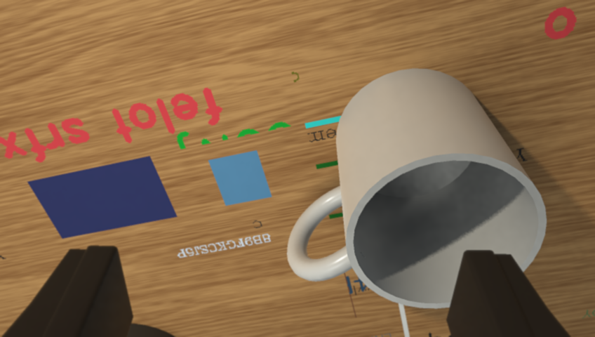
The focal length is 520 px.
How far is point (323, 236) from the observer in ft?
1.021

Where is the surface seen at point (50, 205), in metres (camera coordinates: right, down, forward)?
(-0.145, 0.022, 0.302)

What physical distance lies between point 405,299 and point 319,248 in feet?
0.328

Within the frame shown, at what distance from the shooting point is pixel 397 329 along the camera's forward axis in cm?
35.2

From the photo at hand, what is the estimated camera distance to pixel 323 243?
0.314 metres

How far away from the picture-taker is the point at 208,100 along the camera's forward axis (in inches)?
10.45

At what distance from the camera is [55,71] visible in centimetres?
25.9

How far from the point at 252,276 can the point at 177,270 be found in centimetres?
4.8

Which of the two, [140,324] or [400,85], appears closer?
[400,85]

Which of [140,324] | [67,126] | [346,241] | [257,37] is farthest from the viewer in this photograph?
[140,324]

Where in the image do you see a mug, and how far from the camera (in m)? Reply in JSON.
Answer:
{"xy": [423, 201], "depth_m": 0.285}

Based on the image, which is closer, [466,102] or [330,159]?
[466,102]

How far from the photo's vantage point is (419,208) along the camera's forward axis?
0.280 metres

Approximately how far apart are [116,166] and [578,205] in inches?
10.34

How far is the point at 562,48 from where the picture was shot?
0.813ft

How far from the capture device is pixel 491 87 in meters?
0.259

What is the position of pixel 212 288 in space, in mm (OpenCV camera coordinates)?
(-55, 78, 335)

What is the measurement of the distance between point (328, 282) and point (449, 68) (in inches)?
6.07
